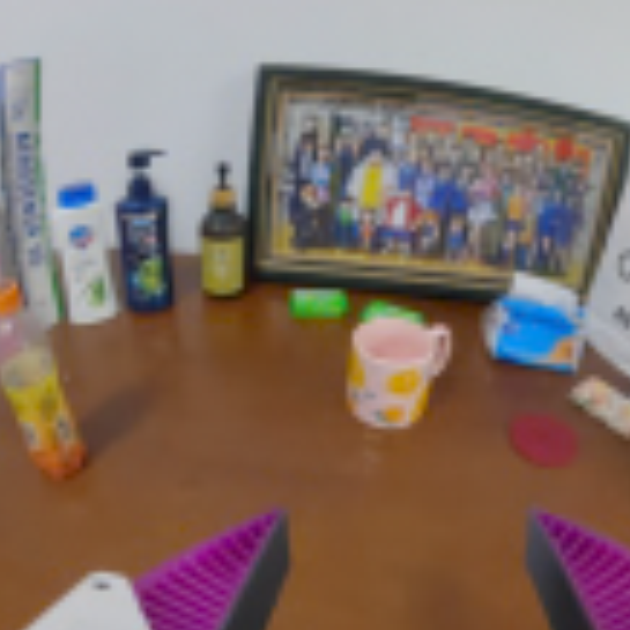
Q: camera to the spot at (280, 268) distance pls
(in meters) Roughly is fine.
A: It's 0.83 meters away.
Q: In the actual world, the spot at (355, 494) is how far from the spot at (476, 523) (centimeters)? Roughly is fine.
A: Around 13 centimeters.
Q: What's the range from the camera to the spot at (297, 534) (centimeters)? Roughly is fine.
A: The depth is 45 centimeters.
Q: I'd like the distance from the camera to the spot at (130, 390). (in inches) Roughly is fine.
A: I'd estimate 24 inches.
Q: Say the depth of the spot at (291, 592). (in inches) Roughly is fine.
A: 15 inches.
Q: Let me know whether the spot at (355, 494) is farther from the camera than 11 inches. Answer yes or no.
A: yes
